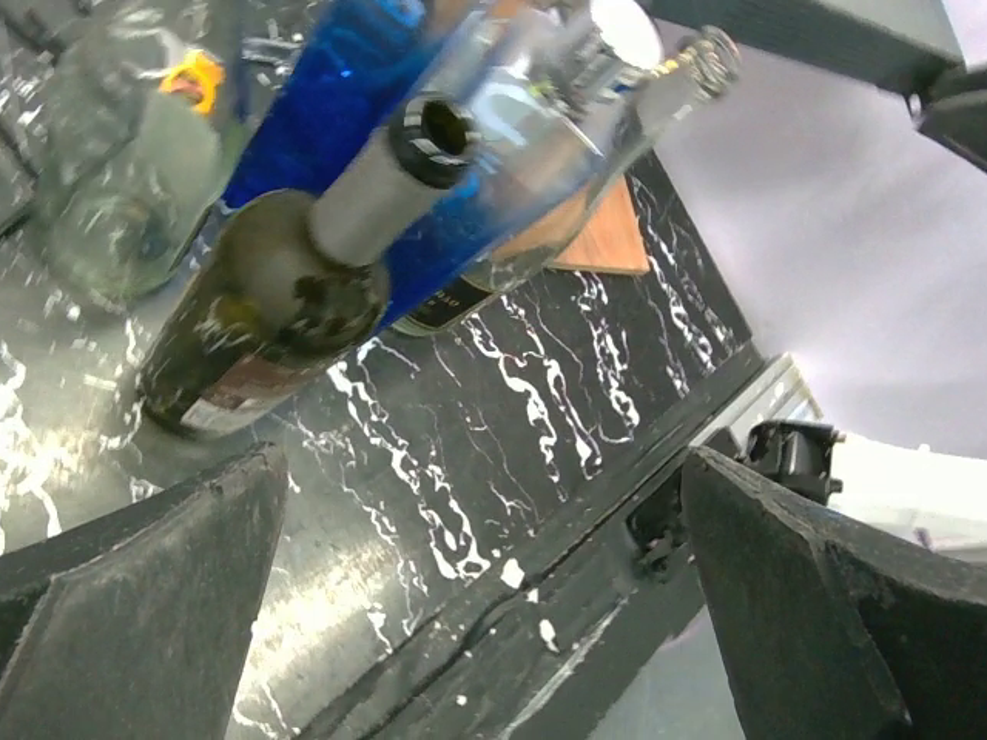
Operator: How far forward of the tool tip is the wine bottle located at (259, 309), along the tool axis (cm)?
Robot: around 10.2 cm
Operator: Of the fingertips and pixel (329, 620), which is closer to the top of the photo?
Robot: the fingertips
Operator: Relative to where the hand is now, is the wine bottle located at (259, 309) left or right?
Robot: left
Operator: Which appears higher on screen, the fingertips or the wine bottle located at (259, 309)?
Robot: the wine bottle located at (259, 309)
